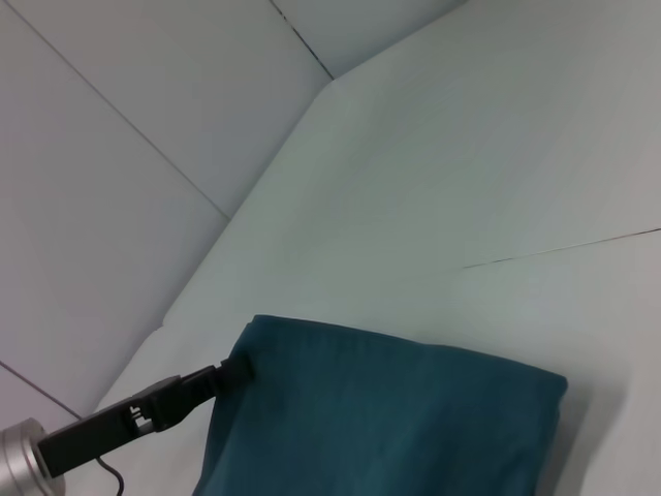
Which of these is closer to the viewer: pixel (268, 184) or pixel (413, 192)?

Pixel (413, 192).

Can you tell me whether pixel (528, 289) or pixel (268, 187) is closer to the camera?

Pixel (528, 289).

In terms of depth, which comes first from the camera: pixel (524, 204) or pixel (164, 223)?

Pixel (524, 204).

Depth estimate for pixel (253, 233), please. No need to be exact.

91 cm.

